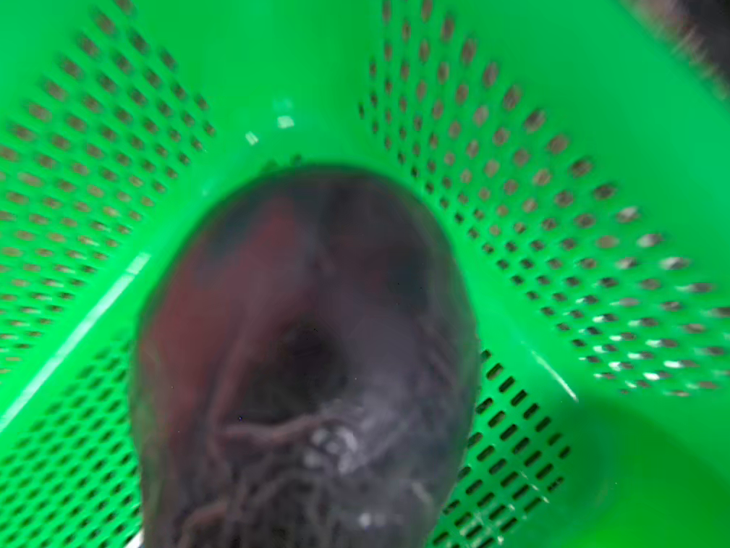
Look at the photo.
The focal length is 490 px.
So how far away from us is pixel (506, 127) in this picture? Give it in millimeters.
Approximately 154 millimeters.

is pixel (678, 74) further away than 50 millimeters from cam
Yes.

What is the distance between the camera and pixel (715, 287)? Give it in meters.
Approximately 0.137 meters.

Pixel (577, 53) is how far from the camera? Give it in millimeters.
Approximately 128 millimeters.

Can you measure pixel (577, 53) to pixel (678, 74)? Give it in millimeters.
Approximately 19 millimeters.

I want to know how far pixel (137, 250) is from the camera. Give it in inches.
Approximately 7.9 inches.

